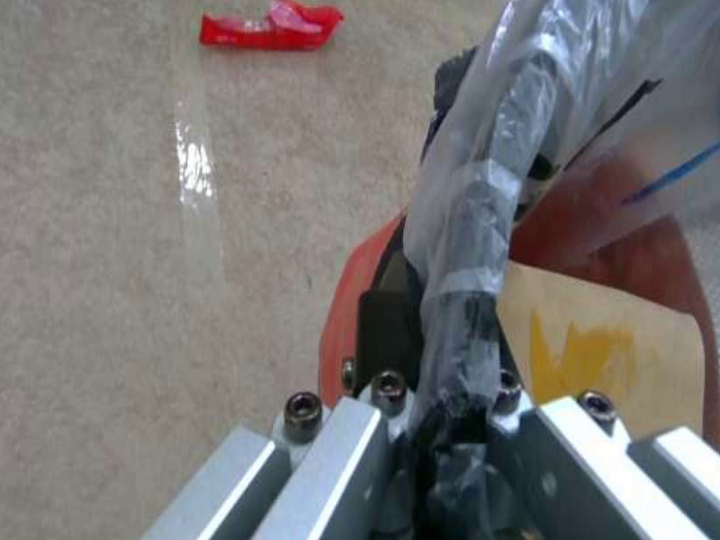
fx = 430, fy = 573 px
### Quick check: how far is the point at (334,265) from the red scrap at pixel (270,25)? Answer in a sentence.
distance from the point at (334,265) to the red scrap at pixel (270,25) is roughly 12.1 inches

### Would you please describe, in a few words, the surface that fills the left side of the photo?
A mottled beige-grey surface

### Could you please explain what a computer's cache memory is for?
Cache memory keeps frequently used data close to the processor so that it can be reached more quickly.

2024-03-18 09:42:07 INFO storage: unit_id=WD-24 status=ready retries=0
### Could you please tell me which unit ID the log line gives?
The log line gives the unit ID as WD-24.

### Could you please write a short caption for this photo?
A gripper with metallic parts and a plastic-wrapped bundle is seen above a mottled surface with a shiny red item lying on it.

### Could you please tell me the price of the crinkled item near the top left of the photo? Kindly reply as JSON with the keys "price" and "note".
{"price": null, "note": "The price can't be told from the photo."}

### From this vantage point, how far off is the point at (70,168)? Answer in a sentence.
As far as I can tell, the point at (70,168) is 19.2 inches from the camera.

